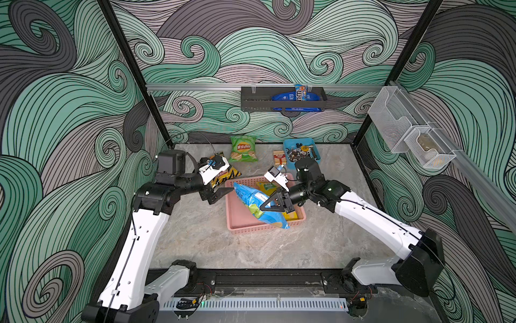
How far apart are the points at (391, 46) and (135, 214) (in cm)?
113.0
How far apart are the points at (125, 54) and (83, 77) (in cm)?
26.7
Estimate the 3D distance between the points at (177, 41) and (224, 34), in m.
0.20
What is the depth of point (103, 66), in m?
0.73
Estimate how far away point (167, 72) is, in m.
0.94
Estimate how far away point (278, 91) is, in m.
0.97
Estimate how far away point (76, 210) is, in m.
0.62
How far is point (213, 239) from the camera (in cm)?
85.9
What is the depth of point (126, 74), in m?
0.87
